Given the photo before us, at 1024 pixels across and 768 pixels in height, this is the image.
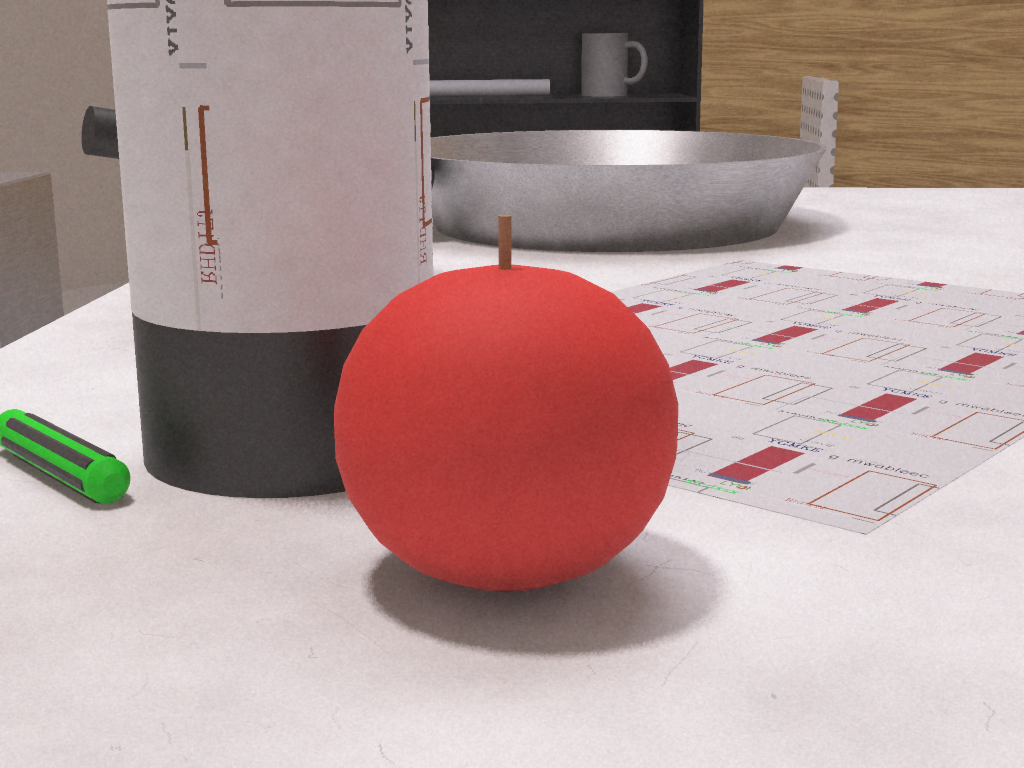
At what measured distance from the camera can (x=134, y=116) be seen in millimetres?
307

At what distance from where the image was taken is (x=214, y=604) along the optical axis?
25.8cm

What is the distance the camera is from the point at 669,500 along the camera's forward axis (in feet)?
1.031

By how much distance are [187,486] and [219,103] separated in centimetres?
9.2

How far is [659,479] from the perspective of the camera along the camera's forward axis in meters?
0.250

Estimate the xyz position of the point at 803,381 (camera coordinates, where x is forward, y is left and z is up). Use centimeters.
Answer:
(41.9, -9.1, 0.1)

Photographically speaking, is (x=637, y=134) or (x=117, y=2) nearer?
(x=117, y=2)

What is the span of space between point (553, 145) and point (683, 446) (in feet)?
1.740

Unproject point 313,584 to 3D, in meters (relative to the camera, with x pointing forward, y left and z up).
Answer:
(0.268, 0.040, -0.040)

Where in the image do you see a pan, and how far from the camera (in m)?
(597, 191), 0.644 m

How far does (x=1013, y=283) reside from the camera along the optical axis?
0.580 m

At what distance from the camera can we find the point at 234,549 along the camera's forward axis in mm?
286

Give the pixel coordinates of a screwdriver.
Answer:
(64, 456)

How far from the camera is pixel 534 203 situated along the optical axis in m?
0.658

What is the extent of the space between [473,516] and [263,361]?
0.093 meters

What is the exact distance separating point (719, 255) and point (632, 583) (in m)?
0.411

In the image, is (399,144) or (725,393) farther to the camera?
(725,393)

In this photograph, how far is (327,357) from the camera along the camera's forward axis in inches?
12.28

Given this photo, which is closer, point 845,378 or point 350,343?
point 350,343
